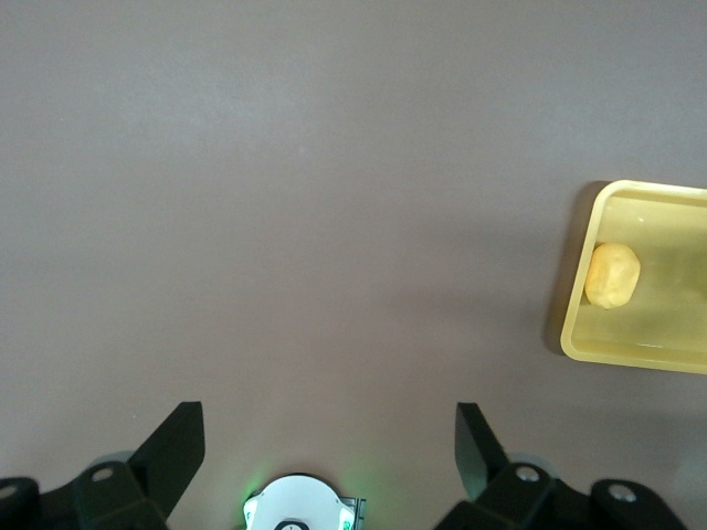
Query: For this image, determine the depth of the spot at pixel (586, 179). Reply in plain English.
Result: The spot at pixel (586, 179) is at a depth of 57.7 centimetres.
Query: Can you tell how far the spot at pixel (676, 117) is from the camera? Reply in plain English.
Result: From the lens, the spot at pixel (676, 117) is about 55.4 centimetres away.
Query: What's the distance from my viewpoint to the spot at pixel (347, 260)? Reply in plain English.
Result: From the viewpoint of this photo, the spot at pixel (347, 260) is 61.3 centimetres away.
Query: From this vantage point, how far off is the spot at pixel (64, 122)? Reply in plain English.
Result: The image puts the spot at pixel (64, 122) at a depth of 58.1 centimetres.
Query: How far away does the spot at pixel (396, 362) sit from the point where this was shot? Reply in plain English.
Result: As far as I can tell, the spot at pixel (396, 362) is 64.9 centimetres from the camera.
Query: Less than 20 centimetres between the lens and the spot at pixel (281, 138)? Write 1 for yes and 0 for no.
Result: 0
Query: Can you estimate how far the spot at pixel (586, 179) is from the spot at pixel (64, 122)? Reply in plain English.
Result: A straight line from the spot at pixel (64, 122) to the spot at pixel (586, 179) would be 71.6 centimetres long.
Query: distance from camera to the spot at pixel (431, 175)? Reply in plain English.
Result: The distance between the camera and the spot at pixel (431, 175) comes out to 58.3 centimetres.
